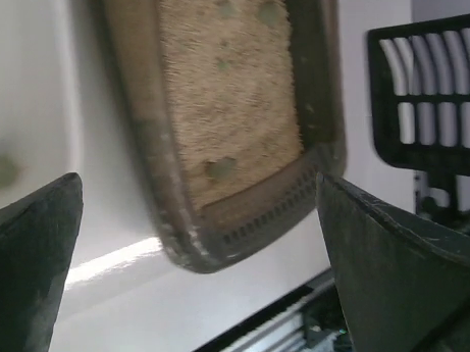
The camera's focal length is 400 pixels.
Tell me which way, left or right, the TCP should go for the beige litter at (224, 26).
Answer: right
What distance along the pointing axis separates the jaws from the beige litter at (224, 26) (m)? A rough figure will do. Just the number.
Answer: 0.28
The black slotted scoop at (441, 81): how far in front of the fingers, along the direction the hand points (m)? A rough figure will do. Just the number.
Answer: 0.13
